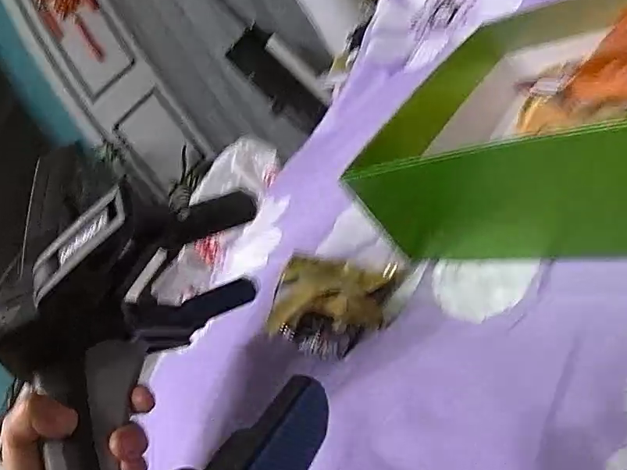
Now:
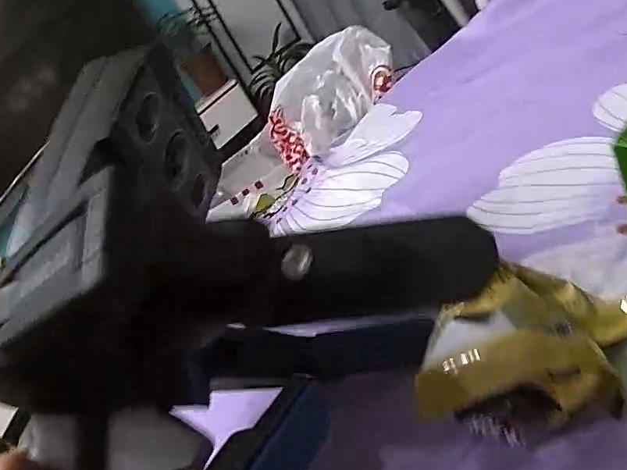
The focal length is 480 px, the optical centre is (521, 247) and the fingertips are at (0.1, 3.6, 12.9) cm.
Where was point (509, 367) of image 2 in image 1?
[301, 299]
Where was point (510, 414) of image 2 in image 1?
[320, 333]
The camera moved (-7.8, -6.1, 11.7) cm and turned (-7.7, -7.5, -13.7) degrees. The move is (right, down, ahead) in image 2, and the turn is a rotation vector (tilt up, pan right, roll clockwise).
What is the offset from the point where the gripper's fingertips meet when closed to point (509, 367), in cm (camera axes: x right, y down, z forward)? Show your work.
Same point in image 1: (301, 299)
Lens distortion: noticeable, but triangulation still works here
With the camera's turn undone = (301, 299) rotated by (7.7, 7.5, 13.7) degrees = (374, 190)
Parallax in y = 190 - 367 = -177 px
Pixels from centre = 190 - 247 = -57 px
Depth = (focal length * move down - pixels from centre * move ahead) / parallax = (480 * (-6.1) - (-57) * 11.7) / (-177) = (-2928 - (-666.9)) / (-177) = -2261.1 / (-177) = 12.8 cm
Right of the camera = (x - centre x) * depth / focal length = (509 - 521) * 12.8 / 480 = -0.3 cm
Down from the camera = (y - centre y) * depth / focal length = (367 - 247) * 12.8 / 480 = 3.2 cm
Offset = (right, down, depth) - fingertips = (-0.3, 3.2, 12.8) - (0.1, 3.6, 12.9) = (-0.4, -0.4, -0.1) cm
Between the fingers? yes
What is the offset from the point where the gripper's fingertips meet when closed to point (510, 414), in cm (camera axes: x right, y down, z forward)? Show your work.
Same point in image 1: (320, 333)
Lens distortion: noticeable, but triangulation still works here
With the camera's turn undone = (320, 333) rotated by (7.7, 7.5, 13.7) degrees = (385, 226)
Parallax in y = 226 - 414 = -188 px
Pixels from centre = 226 - 247 = -21 px
Depth = (focal length * move down - pixels from centre * move ahead) / parallax = (480 * (-6.1) - (-21) * 11.7) / (-188) = (-2928 - (-245.7)) / (-188) = -2682.3 / (-188) = 14.3 cm
Right of the camera: about -0.4 cm
Down from the camera: about 5.2 cm
Offset = (right, down, depth) - fingertips = (-0.4, 5.2, 14.3) - (0.1, 3.6, 12.9) = (-0.5, 1.6, 1.4) cm
Between the fingers? no
